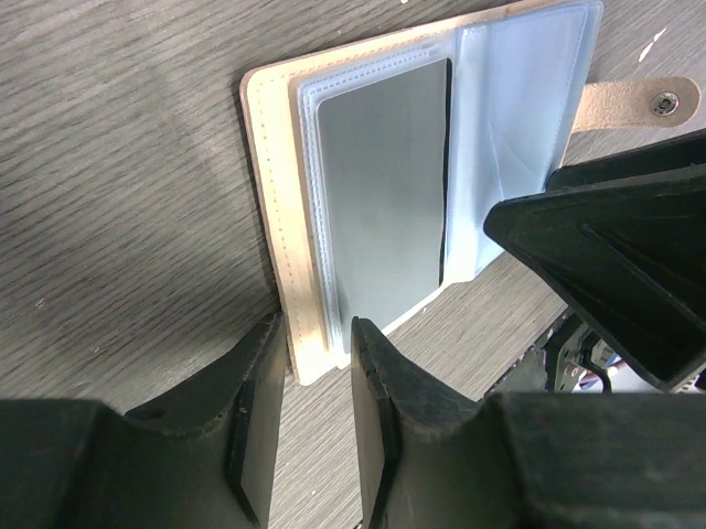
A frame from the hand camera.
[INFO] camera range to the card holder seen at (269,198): 4.9 inches
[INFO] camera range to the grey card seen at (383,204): 5.9 inches
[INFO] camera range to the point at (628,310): 6.2 inches
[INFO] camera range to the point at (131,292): 4.5 inches
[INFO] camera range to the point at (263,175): 4.8 inches
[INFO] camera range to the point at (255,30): 4.3 inches
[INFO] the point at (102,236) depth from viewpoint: 4.1 inches
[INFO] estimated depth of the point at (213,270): 5.0 inches
